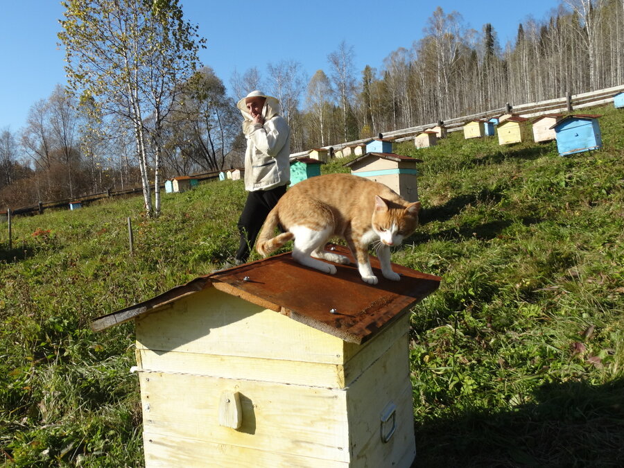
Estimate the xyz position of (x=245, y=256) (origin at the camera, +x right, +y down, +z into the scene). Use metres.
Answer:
(-0.83, 0.28, 5.32)

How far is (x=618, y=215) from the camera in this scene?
656 cm

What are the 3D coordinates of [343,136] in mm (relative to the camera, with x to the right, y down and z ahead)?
(3788, -12128, 54797)

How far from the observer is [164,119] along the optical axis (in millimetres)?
16834

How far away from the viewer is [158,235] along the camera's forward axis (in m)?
9.34

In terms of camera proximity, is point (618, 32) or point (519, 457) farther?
point (618, 32)

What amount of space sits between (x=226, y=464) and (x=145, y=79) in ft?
53.9

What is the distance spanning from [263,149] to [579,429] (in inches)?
129

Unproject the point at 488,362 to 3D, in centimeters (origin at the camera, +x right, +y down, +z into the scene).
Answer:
(151, 111, 392)

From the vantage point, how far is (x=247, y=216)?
4774mm

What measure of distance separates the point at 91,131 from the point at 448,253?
1401 centimetres

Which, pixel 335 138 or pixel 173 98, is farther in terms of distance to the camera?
pixel 335 138

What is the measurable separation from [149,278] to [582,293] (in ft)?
17.0

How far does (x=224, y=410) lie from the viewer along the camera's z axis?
6.25 feet

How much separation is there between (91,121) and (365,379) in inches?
652

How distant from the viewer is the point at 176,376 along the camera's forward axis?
202 cm

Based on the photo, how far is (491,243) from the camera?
6.48m

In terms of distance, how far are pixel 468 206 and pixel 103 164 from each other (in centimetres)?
3383

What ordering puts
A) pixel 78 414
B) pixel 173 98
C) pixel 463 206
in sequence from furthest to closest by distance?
1. pixel 173 98
2. pixel 463 206
3. pixel 78 414

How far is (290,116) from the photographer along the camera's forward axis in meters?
46.7

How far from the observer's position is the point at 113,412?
139 inches

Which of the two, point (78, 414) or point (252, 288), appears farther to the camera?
point (78, 414)

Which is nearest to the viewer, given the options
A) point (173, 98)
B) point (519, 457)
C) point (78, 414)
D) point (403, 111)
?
point (519, 457)
